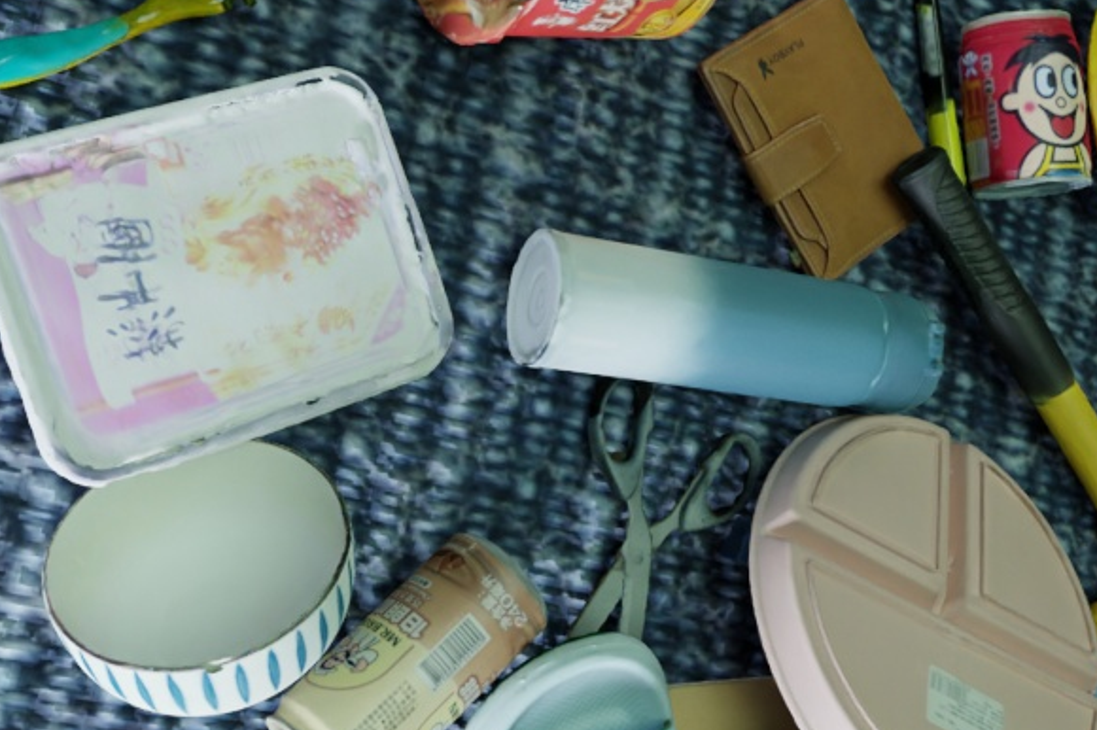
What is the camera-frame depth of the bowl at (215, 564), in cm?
69.0
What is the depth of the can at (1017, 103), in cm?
94.2
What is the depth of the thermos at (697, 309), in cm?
83.6
